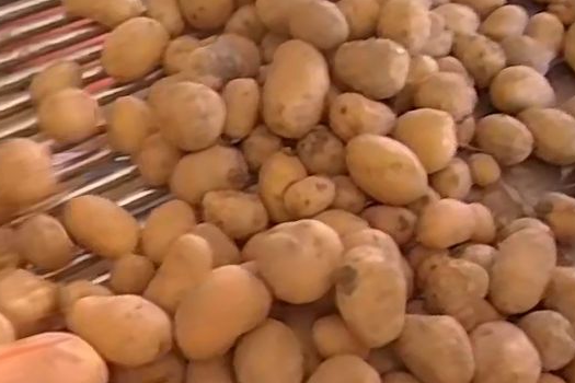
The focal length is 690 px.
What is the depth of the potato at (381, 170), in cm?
63.6
